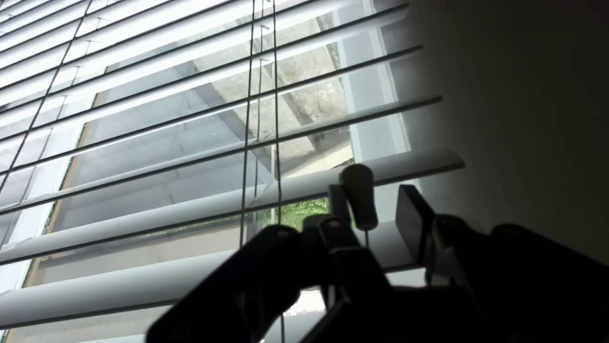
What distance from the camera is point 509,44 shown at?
244 millimetres

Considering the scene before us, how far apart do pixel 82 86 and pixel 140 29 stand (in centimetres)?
9.0

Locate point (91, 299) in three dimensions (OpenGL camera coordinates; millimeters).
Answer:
(-139, -82, -224)

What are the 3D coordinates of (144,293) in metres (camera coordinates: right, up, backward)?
(-0.100, -0.074, -0.214)

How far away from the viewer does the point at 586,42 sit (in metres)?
0.232

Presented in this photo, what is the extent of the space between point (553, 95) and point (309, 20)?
0.201m

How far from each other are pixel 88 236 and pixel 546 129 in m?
0.318

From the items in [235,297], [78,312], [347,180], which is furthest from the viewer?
[78,312]

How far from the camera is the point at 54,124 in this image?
0.333 m

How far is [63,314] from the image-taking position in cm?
22.2

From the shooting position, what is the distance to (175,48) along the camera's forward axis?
334mm

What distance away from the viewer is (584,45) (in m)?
0.232

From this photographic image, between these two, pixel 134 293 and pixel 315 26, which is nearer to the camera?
pixel 134 293

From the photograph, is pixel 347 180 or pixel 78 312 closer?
pixel 347 180

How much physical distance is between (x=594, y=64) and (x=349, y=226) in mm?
215

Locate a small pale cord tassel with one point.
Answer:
(363, 195)

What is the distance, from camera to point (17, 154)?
321 mm

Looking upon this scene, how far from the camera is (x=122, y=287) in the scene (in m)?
0.226
